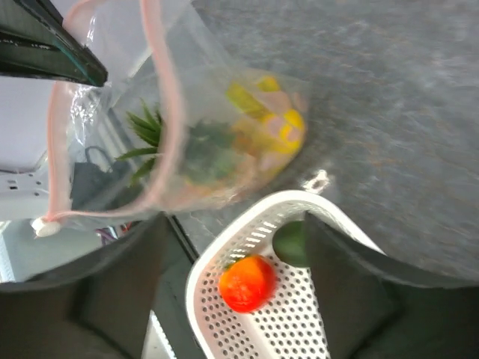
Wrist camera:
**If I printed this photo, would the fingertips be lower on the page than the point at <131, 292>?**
no

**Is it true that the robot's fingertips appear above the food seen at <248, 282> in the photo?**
yes

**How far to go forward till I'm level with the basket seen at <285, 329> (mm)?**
22

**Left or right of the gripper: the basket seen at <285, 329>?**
right

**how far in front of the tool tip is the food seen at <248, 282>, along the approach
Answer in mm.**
57

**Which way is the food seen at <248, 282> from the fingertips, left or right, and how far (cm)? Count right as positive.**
1.6

